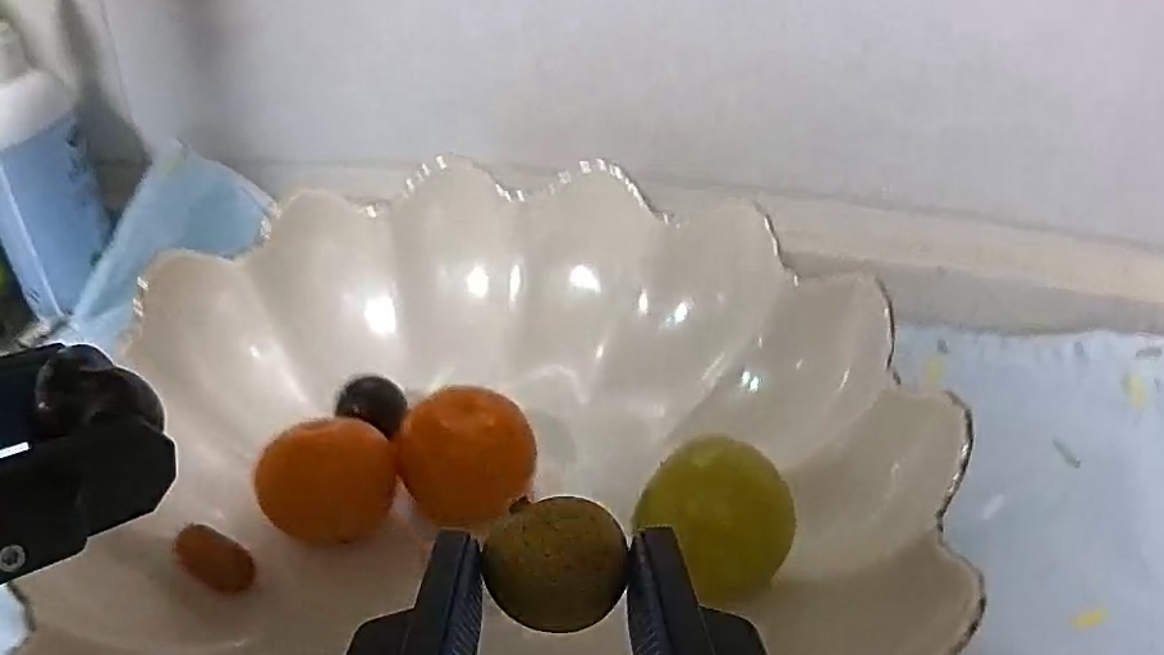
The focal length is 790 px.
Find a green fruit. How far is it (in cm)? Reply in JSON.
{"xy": [731, 511], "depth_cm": 21.0}
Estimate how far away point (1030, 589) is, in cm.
22.6
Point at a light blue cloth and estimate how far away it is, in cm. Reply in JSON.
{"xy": [1114, 511], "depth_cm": 24.2}
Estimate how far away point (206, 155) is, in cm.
36.4
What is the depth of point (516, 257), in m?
0.320
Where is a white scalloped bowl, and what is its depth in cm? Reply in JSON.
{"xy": [638, 331], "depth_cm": 30.2}
